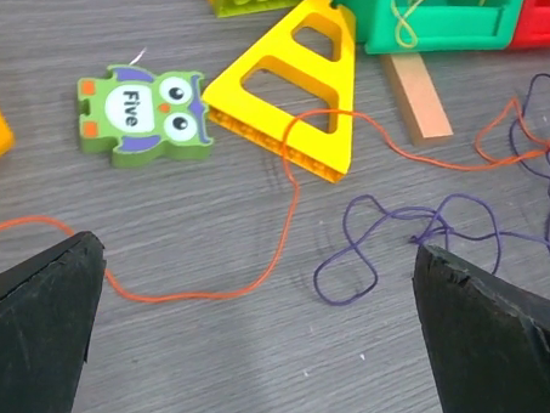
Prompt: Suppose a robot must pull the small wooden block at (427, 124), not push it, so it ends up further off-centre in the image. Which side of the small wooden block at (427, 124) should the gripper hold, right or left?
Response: right

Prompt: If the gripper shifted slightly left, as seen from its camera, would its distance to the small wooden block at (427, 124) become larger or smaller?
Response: larger

